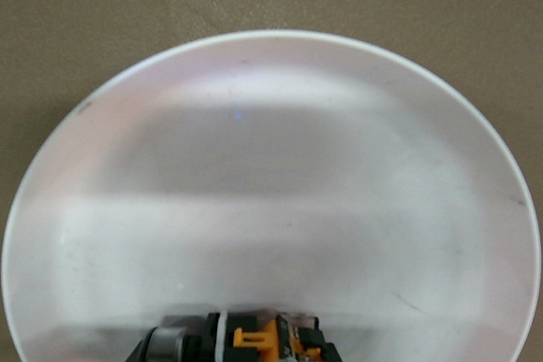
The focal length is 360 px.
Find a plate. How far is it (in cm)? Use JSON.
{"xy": [279, 170], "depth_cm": 12.7}
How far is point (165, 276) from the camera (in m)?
0.140
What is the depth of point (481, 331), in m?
0.140
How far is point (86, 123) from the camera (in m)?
0.105
